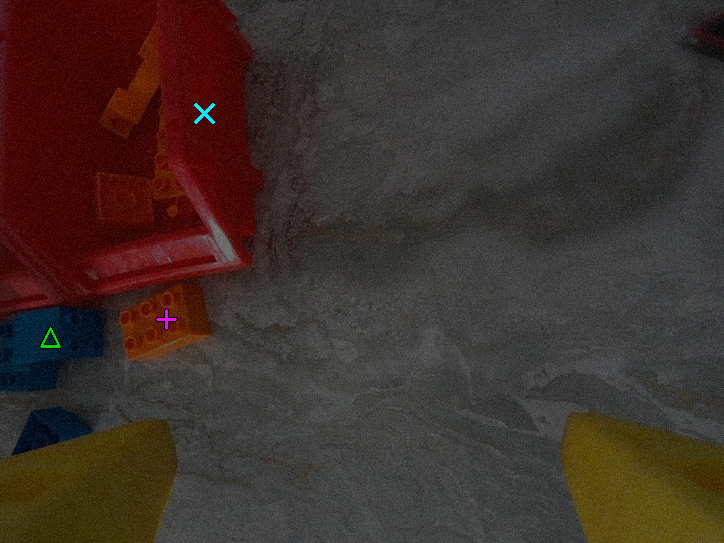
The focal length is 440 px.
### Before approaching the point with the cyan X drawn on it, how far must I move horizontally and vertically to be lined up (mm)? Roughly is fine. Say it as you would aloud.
Eighty-two millimetres to the left, forty-nine millimetres up

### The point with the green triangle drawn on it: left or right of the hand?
Left

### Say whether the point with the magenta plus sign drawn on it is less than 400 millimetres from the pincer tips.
Yes

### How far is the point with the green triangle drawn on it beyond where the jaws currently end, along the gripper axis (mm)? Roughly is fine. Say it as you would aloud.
One hundred fifty-five millimetres

